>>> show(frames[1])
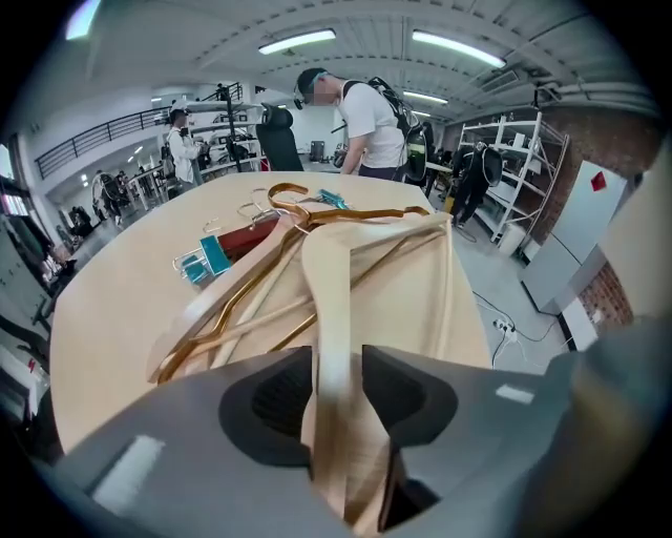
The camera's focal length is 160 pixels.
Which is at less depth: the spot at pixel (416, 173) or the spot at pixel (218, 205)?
The spot at pixel (218, 205).

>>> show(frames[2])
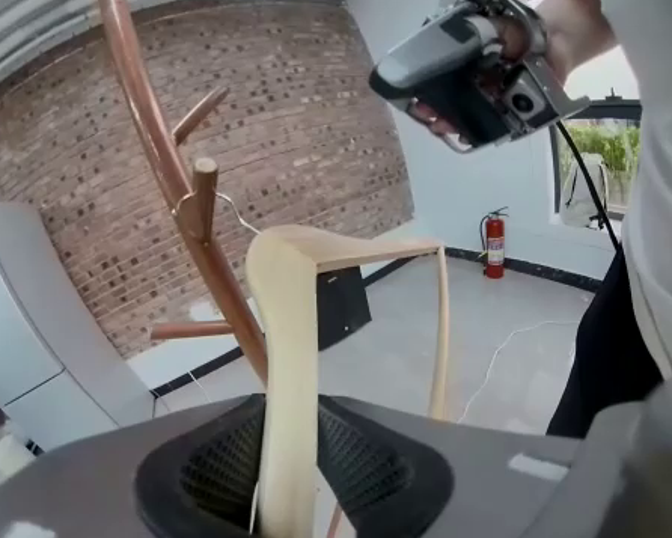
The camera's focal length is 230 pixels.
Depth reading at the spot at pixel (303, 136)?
143.7 cm.

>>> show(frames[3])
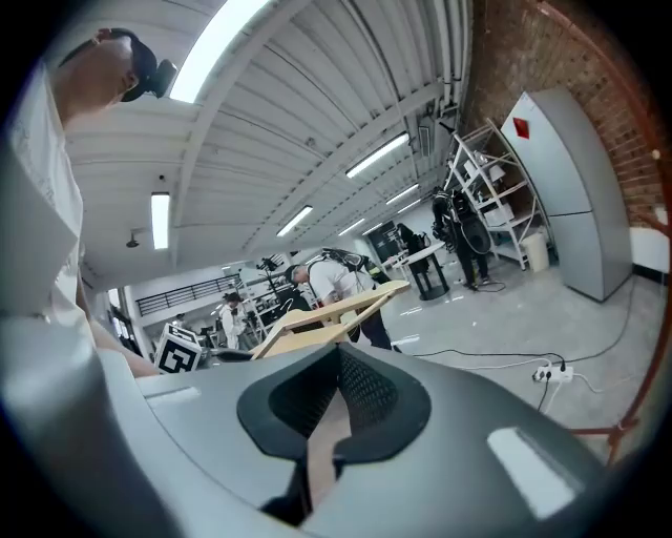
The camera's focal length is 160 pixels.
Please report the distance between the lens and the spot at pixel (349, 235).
505.6 cm.

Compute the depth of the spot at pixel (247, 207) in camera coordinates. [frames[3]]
266.1 cm.

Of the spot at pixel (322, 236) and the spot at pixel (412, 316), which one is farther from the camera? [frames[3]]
The spot at pixel (322, 236).

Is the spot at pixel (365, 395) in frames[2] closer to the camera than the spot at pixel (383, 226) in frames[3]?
Yes.

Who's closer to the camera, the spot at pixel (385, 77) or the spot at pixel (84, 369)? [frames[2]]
The spot at pixel (385, 77).

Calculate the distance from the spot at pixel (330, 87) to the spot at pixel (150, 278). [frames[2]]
181.6 cm.

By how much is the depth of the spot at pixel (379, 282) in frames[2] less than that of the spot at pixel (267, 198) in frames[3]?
84.6 cm.

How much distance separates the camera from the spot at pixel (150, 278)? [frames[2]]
106.4 cm.

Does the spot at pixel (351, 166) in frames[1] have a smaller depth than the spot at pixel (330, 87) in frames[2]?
Yes.

